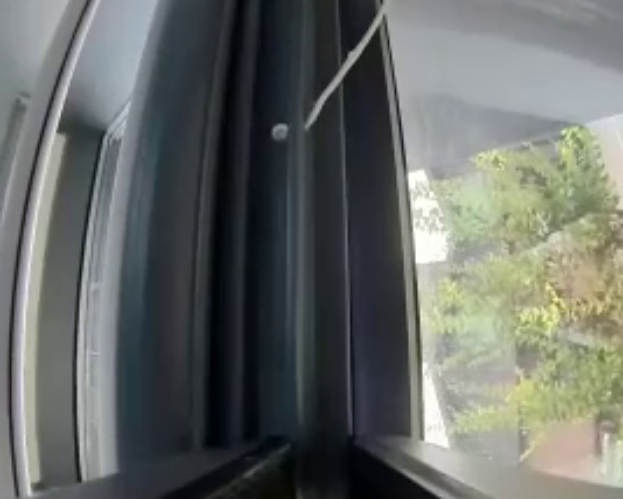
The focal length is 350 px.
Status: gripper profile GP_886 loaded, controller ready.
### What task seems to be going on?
Possibly handling a window or sliding door

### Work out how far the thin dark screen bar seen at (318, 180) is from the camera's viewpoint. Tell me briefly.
About 116 millimetres from the camera.

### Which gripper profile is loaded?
The loaded gripper profile is GP_886.

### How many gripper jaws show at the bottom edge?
Two dark jaws show at the bottom edge.

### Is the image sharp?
No, it looks soft and somewhat blurry.

